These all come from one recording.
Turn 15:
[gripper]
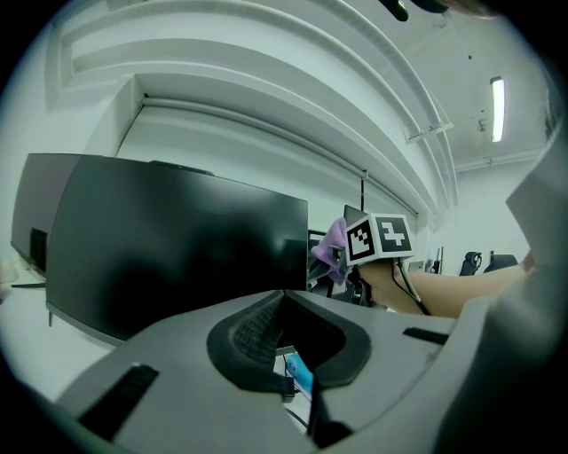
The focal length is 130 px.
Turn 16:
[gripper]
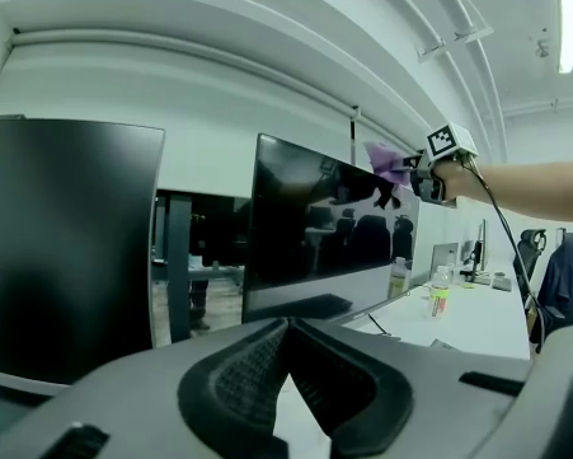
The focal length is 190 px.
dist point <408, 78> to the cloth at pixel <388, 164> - 99.1 cm
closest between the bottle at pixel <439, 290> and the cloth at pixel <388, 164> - the cloth
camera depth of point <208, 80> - 60.4 cm
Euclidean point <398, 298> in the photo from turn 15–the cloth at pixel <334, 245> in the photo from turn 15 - 18.6 cm
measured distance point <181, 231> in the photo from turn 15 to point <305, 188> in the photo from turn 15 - 76.4 cm
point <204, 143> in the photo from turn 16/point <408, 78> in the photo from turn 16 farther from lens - point <408, 78> in the photo from turn 16
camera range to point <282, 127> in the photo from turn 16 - 78.8 cm
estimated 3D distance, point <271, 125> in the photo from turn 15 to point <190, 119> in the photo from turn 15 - 47.8 cm
